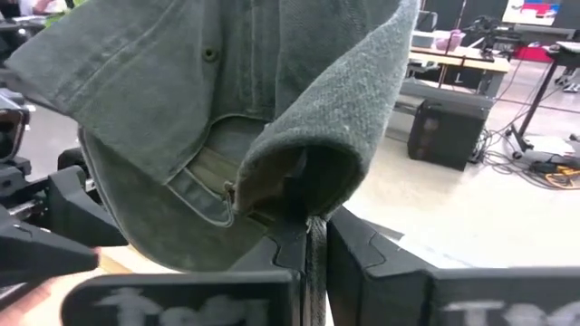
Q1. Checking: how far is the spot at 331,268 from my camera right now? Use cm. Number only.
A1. 8.4

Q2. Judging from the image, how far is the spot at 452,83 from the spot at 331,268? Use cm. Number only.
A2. 329.2

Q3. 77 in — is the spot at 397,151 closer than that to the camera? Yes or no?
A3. No.

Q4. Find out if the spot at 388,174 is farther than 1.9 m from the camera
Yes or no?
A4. Yes.

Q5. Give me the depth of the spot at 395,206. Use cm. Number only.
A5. 220.4

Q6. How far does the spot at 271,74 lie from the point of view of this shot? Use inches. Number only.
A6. 6.0

